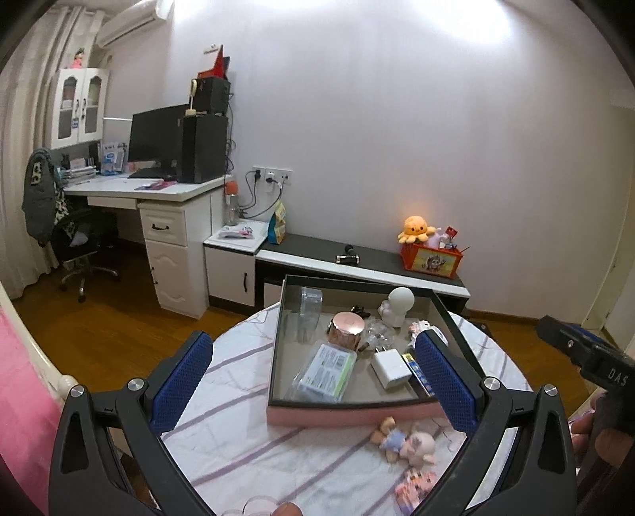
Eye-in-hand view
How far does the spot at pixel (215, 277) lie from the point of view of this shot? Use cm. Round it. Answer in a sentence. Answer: From the viewpoint of this photo, the spot at pixel (215, 277) is 130 cm away.
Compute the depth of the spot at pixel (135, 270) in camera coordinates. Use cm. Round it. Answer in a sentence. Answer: The range from the camera to the spot at pixel (135, 270) is 154 cm.
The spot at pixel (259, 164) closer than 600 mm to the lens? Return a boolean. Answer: False
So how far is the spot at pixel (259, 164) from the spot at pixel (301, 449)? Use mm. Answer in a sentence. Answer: The distance of the spot at pixel (259, 164) from the spot at pixel (301, 449) is about 1423 mm.
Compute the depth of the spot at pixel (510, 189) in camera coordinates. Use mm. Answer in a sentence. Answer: The distance between the lens and the spot at pixel (510, 189) is 1158 mm.
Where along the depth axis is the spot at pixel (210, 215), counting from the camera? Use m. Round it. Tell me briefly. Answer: The depth of the spot at pixel (210, 215) is 1.22 m.
